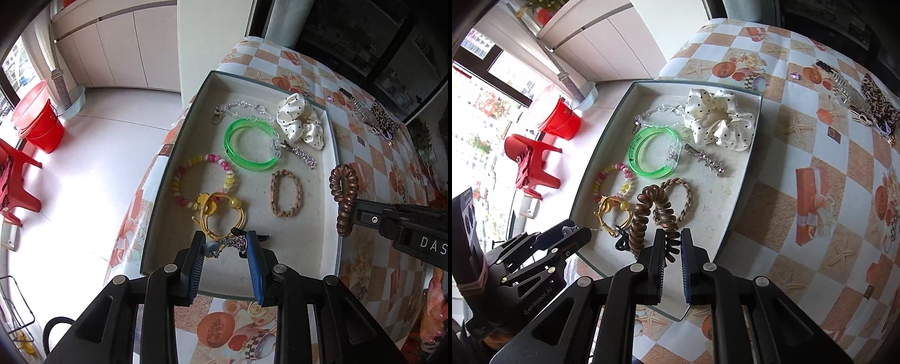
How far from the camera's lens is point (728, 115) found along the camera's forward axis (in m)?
0.20

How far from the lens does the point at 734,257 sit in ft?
0.59

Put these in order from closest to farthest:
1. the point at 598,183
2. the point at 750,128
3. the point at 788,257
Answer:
the point at 788,257
the point at 750,128
the point at 598,183

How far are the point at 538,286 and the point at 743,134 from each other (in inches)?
9.99

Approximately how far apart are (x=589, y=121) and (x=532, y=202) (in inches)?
39.85

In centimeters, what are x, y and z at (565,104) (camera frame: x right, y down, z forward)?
(-87.9, -71.7, 110.2)

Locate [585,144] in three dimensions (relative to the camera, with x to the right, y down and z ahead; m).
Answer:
(-0.675, -0.364, 1.195)

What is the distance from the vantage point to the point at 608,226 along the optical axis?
0.23 m

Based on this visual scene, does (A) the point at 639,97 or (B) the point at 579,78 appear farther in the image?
(B) the point at 579,78

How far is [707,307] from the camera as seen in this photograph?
0.574 feet

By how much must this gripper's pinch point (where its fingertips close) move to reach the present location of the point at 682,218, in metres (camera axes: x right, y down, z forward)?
(0.011, -0.004, 0.072)

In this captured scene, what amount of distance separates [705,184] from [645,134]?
0.12 m

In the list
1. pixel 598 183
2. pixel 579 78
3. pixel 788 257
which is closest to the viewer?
pixel 788 257

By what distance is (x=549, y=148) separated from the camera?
118.0 cm

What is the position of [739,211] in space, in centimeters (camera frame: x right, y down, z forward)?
(8.0, 2.3, 19.0)

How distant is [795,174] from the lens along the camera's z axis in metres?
0.17

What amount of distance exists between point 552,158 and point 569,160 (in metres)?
0.33

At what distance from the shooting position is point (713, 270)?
0.07m

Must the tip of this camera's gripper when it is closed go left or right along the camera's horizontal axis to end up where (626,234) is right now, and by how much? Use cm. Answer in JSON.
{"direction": "left", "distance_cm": 5.9}

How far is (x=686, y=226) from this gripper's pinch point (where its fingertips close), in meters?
0.08

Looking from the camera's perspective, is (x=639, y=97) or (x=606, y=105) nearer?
(x=639, y=97)

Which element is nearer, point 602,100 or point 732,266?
point 732,266

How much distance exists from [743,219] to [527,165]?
4.734ft

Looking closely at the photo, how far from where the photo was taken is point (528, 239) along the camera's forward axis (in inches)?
5.55

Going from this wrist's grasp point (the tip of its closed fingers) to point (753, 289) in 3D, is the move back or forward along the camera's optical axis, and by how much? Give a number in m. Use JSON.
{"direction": "back", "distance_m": 0.070}

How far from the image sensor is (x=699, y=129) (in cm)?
19.3

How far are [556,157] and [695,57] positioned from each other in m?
1.52
